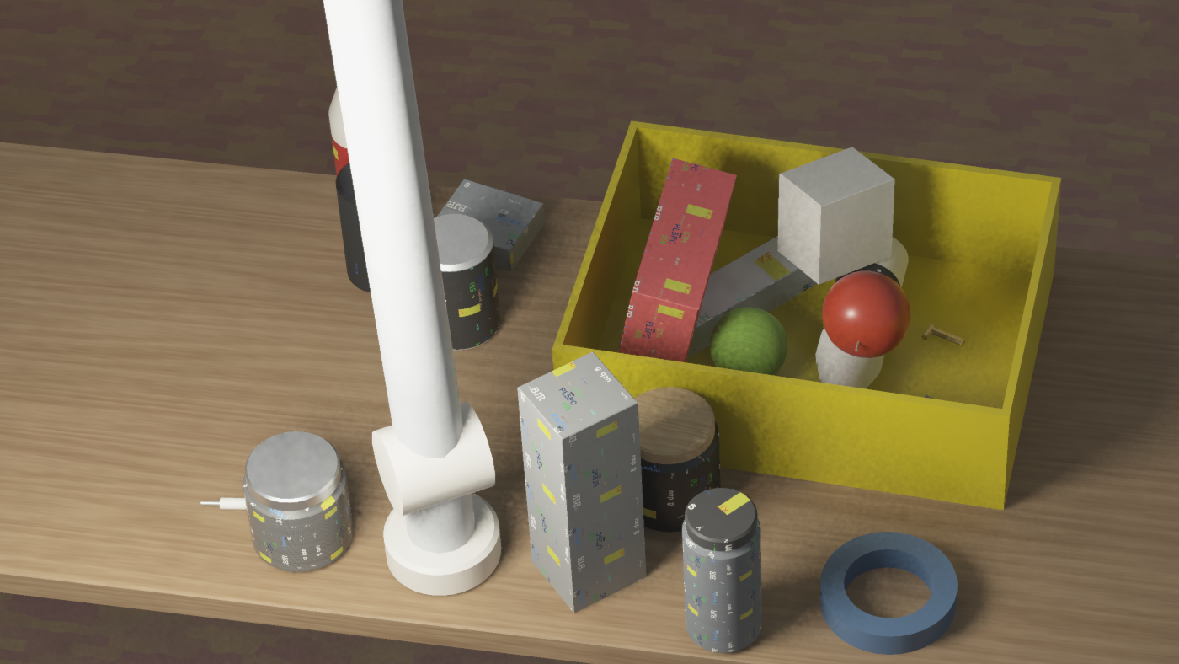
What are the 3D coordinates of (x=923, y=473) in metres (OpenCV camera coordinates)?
(0.290, 0.123, 3.023)

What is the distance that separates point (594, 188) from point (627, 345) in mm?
1466

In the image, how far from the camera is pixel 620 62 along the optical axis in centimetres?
472.7

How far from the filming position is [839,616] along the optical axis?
2926 mm

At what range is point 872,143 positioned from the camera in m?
4.59

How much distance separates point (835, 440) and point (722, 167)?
0.34m

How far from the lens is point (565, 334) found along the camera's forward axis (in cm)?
303.7

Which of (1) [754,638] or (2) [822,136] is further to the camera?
(2) [822,136]

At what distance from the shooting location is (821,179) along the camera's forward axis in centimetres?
311.6

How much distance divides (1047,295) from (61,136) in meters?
1.88

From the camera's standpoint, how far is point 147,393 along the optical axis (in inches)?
125.00

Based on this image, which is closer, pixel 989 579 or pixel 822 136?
pixel 989 579

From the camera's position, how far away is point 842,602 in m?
2.94

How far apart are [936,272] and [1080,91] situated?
147.5cm

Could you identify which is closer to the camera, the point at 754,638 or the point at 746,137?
the point at 754,638

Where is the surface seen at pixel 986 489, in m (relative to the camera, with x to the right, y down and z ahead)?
(0.345, 0.136, 3.019)

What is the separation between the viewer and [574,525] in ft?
9.49
